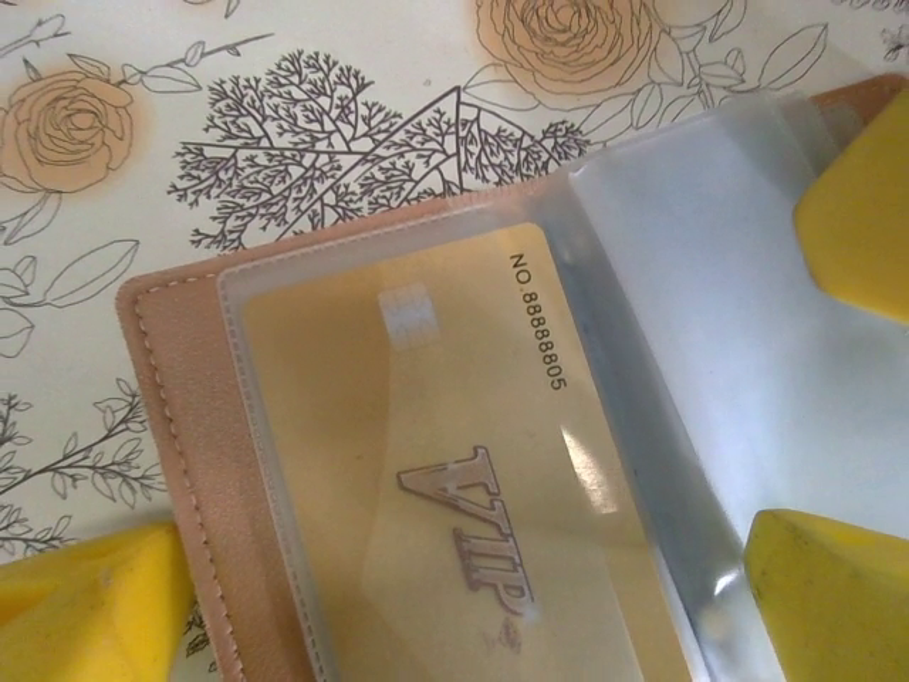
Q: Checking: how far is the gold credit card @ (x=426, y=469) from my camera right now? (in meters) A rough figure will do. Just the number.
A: 0.10
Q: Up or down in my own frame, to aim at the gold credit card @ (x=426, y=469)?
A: up
